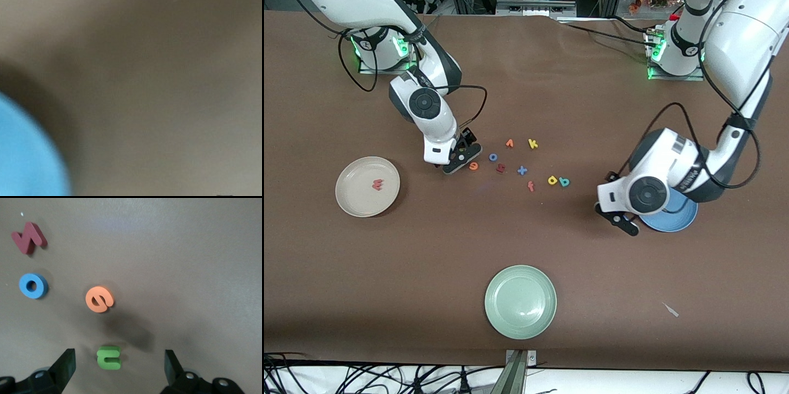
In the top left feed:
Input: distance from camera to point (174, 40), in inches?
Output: Depth: 9.0 inches.
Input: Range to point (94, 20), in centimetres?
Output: Depth: 21.9 centimetres.
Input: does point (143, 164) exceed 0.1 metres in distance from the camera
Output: Yep.
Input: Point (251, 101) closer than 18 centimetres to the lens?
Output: Nope.
